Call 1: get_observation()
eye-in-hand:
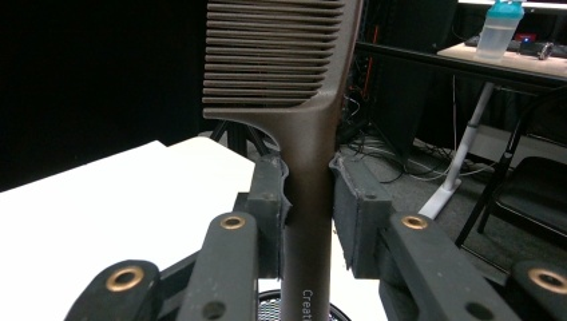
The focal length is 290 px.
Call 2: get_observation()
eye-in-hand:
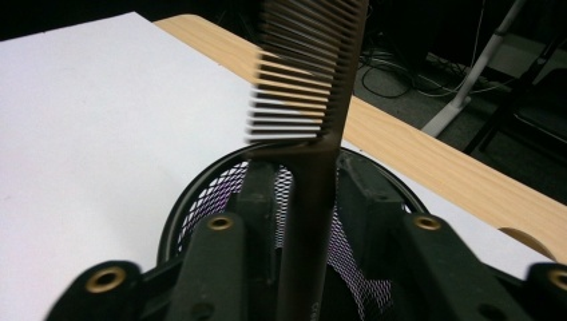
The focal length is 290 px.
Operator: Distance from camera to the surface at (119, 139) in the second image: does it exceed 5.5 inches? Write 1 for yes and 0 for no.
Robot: 1
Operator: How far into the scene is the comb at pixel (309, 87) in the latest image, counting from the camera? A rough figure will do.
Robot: around 3 inches
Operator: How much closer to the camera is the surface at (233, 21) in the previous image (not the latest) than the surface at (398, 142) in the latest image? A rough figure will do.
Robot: 9 inches
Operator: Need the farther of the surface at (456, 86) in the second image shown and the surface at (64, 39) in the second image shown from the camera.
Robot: the surface at (456, 86) in the second image shown
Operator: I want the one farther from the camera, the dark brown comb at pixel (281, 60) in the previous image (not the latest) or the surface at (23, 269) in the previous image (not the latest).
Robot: the surface at (23, 269) in the previous image (not the latest)
